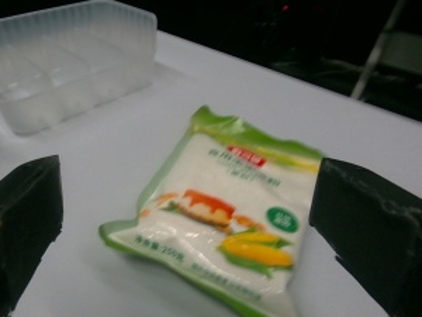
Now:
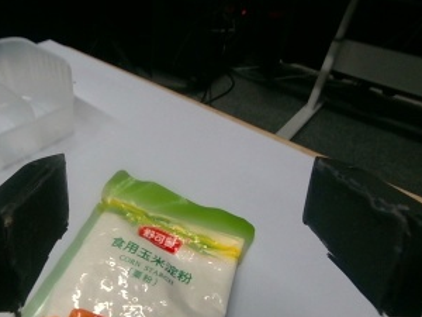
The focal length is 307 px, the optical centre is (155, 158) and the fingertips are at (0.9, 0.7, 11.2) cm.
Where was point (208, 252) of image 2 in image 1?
[292, 167]
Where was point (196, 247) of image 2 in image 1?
[280, 163]
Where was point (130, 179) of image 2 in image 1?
[212, 114]
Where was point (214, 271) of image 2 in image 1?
[299, 179]
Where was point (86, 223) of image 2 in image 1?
[179, 142]
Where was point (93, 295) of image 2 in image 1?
[201, 181]
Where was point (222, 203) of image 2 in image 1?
[297, 136]
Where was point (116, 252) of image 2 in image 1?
[213, 158]
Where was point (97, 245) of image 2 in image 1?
[196, 153]
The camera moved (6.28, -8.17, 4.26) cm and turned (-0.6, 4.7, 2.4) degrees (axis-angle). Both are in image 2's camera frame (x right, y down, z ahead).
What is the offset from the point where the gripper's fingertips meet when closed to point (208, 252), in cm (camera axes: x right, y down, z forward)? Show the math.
Same point in image 1: (292, 167)
Lens distortion: small
Without the rotation = (292, 167) rotated by (0.6, -4.7, -2.4) degrees = (263, 159)
Disparity in y = 159 - 252 = -93 px
Pixels from centre = 159 - 158 = 1 px
Depth = (focal length * move down - pixels from centre * move ahead) / disparity = (307 * (-8.17) - 1 * 4.26) / (-93) = (-2508.19 - 4.26) / (-93) = -2512.45 / (-93) = 27.0 cm
Right of the camera = (x - centre x) * depth / focal length = (208 - 155) * 27.0 / 307 = 4.7 cm
Down from the camera = (y - centre y) * depth / focal length = (252 - 158) * 27.0 / 307 = 8.3 cm
Offset = (right, down, depth) - fingertips = (4.7, 8.3, 27.0) - (0.9, 0.7, 11.2) = (3.8, 7.6, 15.8) cm
Is that point where the fingertips would close? no
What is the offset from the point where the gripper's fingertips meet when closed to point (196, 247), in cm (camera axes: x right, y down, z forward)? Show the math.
Same point in image 1: (280, 163)
Lens distortion: small
Without the rotation = (280, 163) rotated by (0.6, -4.7, -2.4) degrees = (252, 155)
Disparity in y = 155 - 247 = -92 px
Pixels from centre = 155 - 158 = -3 px
Depth = (focal length * move down - pixels from centre * move ahead) / disparity = (307 * (-8.17) - (-3) * 4.26) / (-92) = (-2508.19 - (-12.78)) / (-92) = -2495.41 / (-92) = 27.1 cm
Right of the camera = (x - centre x) * depth / focal length = (196 - 155) * 27.1 / 307 = 3.6 cm
Down from the camera = (y - centre y) * depth / focal length = (247 - 158) * 27.1 / 307 = 7.9 cm
Offset = (right, down, depth) - fingertips = (3.6, 7.9, 27.1) - (0.9, 0.7, 11.2) = (2.7, 7.2, 15.9) cm
Is that point where the fingertips would close? no
